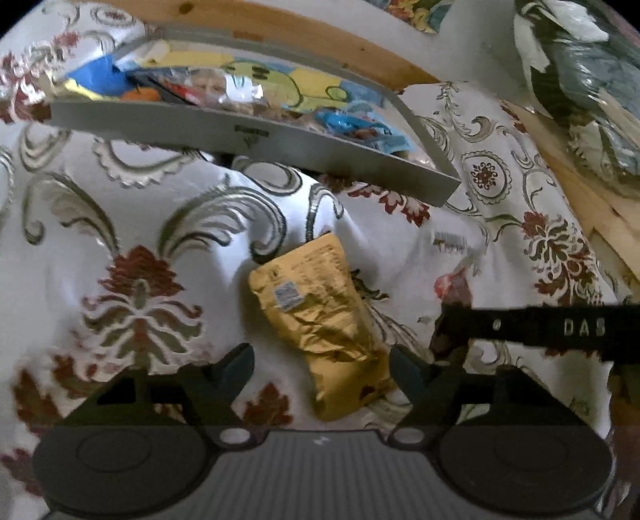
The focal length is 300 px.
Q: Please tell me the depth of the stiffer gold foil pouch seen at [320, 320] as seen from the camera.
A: about 163mm
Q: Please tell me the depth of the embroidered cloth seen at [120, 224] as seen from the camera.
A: about 120mm
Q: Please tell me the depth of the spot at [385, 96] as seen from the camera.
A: about 379mm
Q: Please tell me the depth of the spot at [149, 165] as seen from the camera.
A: about 114mm
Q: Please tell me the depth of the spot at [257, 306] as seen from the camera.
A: about 166mm
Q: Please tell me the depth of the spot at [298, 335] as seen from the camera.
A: about 160mm
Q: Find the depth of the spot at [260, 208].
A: about 143mm
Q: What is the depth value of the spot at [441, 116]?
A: about 341mm
